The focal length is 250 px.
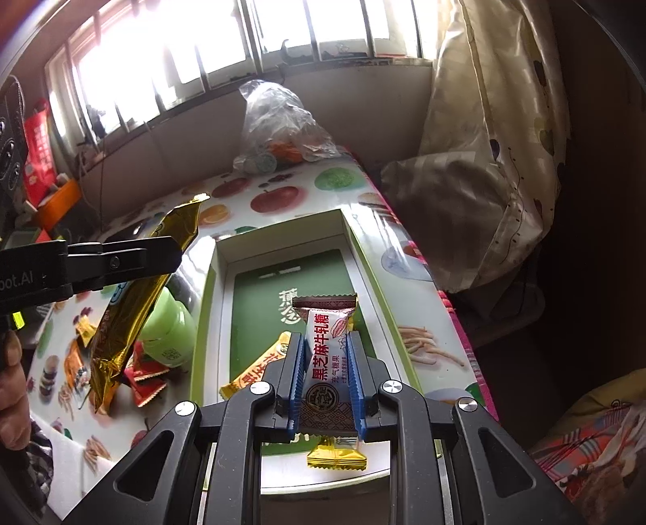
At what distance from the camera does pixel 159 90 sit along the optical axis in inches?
16.19

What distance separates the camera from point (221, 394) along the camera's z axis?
0.538ft

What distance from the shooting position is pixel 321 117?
0.53 meters

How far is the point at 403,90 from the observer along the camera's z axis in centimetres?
48.3

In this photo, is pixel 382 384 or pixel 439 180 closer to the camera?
pixel 382 384

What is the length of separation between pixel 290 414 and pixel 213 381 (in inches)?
5.38

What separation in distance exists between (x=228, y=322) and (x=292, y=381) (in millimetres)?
161

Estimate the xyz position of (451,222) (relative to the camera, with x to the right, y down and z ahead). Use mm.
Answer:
(279, -113, 477)

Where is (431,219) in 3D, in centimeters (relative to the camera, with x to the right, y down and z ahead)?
(24.6, -12.5, 51.0)

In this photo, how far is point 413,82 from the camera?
1.536ft

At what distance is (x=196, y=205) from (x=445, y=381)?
0.650ft

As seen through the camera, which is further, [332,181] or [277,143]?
[277,143]

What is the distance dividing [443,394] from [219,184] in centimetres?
55.8

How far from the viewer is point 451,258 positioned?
0.49 meters

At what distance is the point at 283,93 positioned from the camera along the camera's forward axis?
35.9 cm

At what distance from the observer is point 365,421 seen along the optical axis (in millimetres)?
68

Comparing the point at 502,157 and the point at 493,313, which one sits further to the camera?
the point at 493,313
